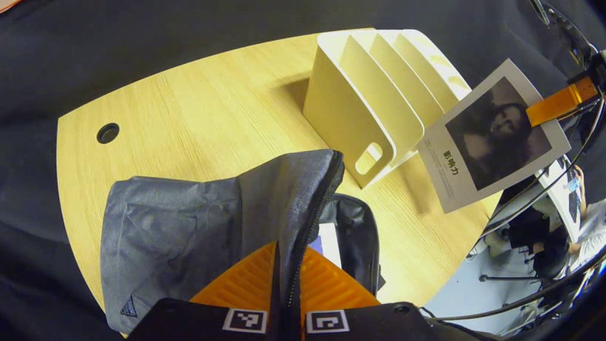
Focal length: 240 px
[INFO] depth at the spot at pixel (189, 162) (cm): 37
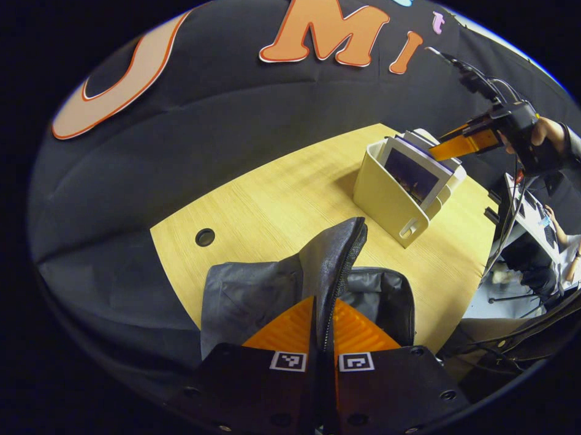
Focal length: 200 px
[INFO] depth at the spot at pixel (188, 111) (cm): 30
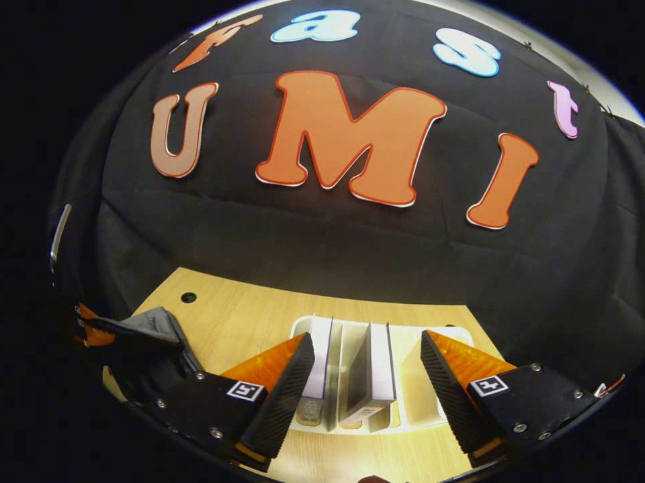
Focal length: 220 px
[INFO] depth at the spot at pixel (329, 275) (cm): 64
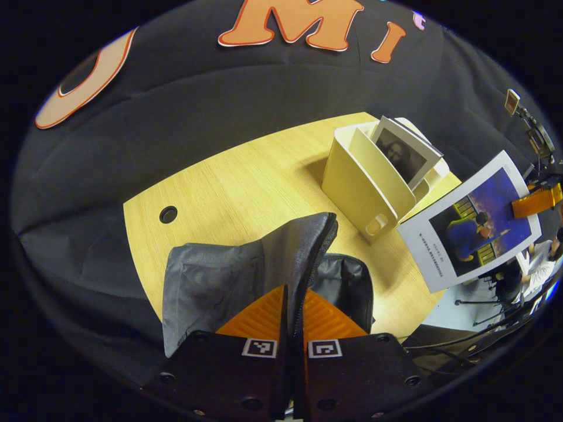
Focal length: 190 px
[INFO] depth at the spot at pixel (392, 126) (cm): 32
